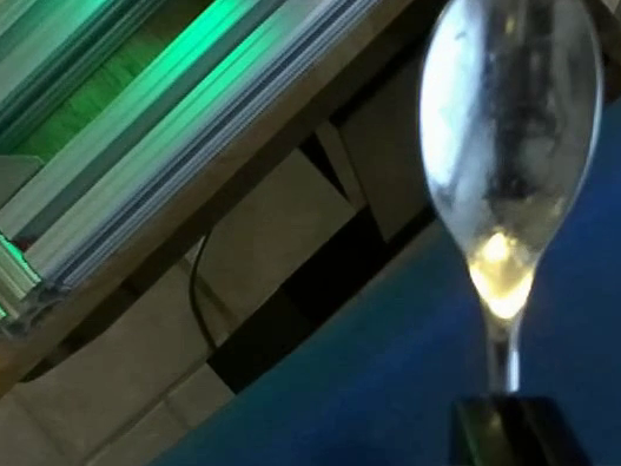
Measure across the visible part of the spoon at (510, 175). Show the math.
Real size ≈ 3.0 cm
Endpoints: (427, 175), (585, 175)
Apparent size = 585 − 427 = 158 px
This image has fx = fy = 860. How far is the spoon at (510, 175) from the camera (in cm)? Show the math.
Depth = focal length × real size ÷ apparent size = 860 × 3.0 ÷ 158 = 16.3 cm
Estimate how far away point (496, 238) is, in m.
0.169
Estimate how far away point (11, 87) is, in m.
0.393
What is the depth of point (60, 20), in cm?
39.3
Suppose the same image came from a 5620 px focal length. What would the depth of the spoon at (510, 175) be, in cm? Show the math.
Depth = focal length × real size ÷ apparent size = 5620 × 3.0 ÷ 158 = 106.7 cm
